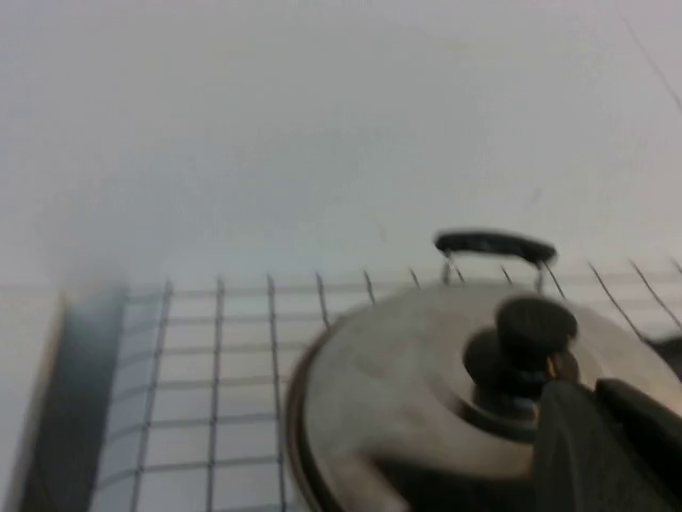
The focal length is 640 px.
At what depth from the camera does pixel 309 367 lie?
1.232 feet

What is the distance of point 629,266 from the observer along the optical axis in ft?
2.365

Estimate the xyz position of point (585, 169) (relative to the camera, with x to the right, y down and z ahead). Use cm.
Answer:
(25.1, -9.6, 65.4)

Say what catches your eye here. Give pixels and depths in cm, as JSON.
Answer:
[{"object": "knob", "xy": [523, 347], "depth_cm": 30.4}, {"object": "lid", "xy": [425, 416], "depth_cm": 32.0}]

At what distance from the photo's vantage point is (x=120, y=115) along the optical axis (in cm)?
55.0

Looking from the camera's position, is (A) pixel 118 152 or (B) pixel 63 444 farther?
(B) pixel 63 444

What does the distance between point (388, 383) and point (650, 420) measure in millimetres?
249

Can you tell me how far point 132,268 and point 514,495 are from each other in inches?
18.11

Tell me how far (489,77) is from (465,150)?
7.2 centimetres

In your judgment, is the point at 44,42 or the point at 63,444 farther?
the point at 63,444

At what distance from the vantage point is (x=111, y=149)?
1.859ft

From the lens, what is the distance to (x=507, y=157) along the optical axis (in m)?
0.632

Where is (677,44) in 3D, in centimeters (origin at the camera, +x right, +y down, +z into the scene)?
(30.8, -20.0, 58.8)

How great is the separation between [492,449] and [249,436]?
9.50 inches

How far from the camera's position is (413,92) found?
1.895 feet

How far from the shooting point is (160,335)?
588mm

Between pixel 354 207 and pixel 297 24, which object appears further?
pixel 354 207

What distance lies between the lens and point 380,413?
0.323m
